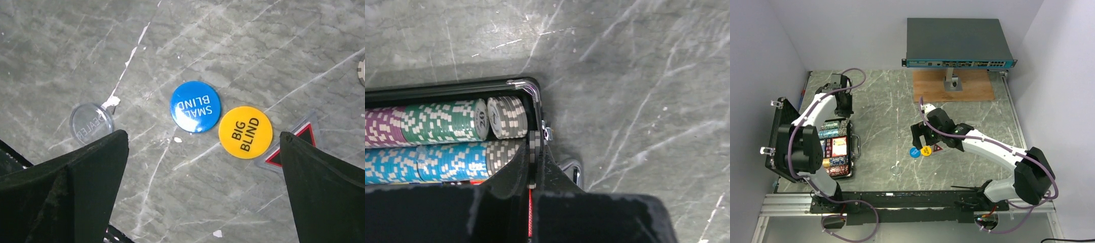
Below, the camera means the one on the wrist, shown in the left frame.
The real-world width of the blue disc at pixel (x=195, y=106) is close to 5.0 centimeters.
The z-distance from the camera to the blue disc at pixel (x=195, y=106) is 24.5 centimeters.
